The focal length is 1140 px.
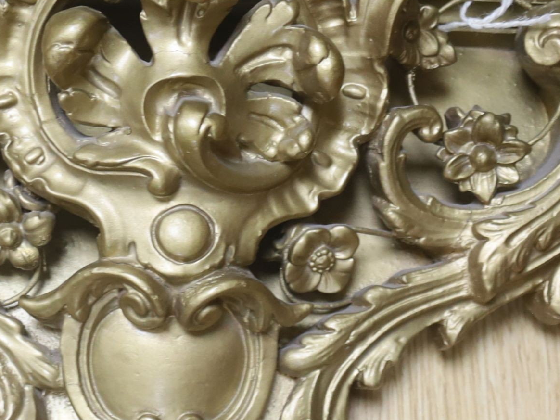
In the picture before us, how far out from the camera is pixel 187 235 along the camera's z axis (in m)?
0.57

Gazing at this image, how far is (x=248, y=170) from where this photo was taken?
0.57 metres

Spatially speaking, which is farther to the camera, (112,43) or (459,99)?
(459,99)

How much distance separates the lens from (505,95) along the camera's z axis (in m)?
0.70

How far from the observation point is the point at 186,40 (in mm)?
567

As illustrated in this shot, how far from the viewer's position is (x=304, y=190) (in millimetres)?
604

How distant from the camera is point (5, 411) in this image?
1.93ft

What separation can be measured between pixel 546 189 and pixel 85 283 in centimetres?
26

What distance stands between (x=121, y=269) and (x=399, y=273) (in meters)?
0.17

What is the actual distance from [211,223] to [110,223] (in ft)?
0.17

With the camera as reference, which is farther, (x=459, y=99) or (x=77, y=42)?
(x=459, y=99)

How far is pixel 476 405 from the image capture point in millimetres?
679

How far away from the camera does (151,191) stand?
570mm

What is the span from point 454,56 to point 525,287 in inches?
5.4

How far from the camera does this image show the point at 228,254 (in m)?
0.58

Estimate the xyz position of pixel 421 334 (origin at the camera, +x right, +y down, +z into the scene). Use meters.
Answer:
(0.08, 0.07, 0.68)

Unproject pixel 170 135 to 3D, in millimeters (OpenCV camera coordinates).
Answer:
(-54, -36, 558)

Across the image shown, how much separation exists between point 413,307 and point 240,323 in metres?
0.10

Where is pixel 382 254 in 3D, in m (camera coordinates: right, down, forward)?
(0.06, 0.03, 0.66)

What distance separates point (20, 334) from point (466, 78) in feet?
1.01
